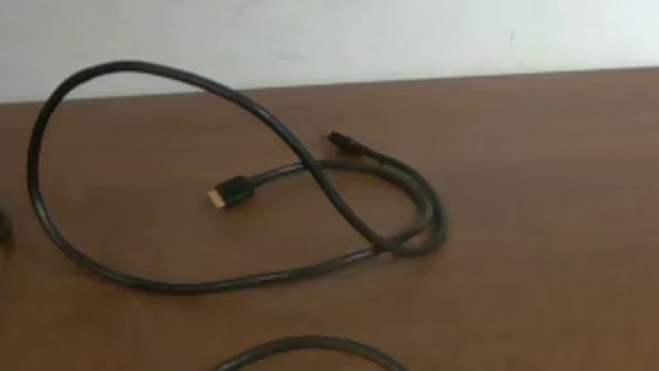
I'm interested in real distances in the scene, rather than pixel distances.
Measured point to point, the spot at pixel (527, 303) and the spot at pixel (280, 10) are 0.33 metres apart.
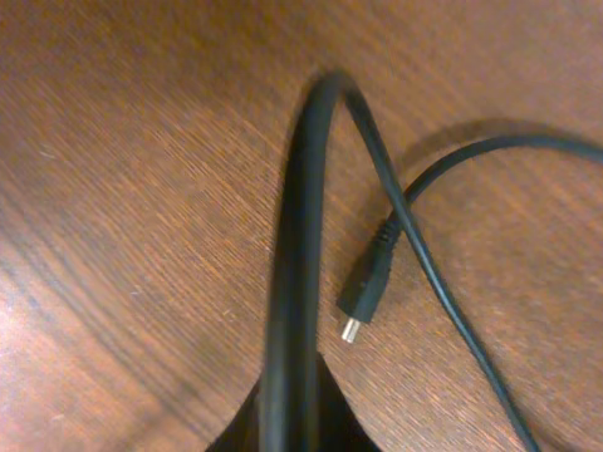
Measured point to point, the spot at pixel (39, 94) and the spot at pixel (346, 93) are 0.14 metres apart.
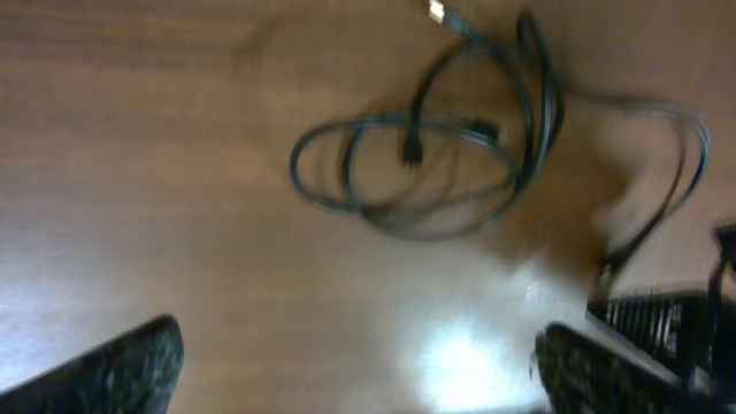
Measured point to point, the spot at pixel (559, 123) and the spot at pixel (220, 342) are 0.34 metres apart.
